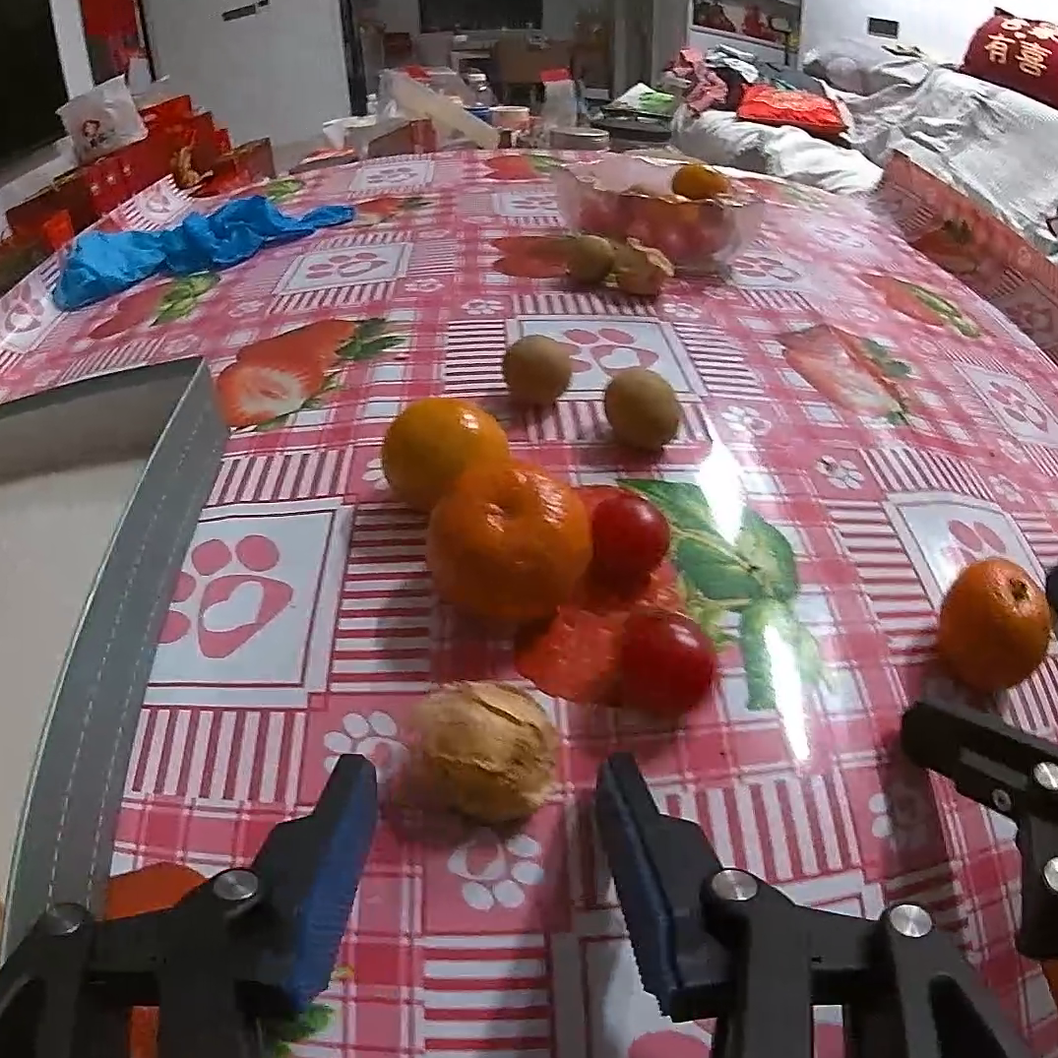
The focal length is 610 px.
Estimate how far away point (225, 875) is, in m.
0.076
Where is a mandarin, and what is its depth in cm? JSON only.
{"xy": [510, 532], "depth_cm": 13.2}
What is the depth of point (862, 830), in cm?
11.6
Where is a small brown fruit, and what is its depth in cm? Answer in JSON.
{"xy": [641, 404], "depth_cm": 18.0}
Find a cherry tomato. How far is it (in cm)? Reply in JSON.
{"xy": [668, 656], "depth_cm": 12.8}
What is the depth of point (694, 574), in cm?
16.2
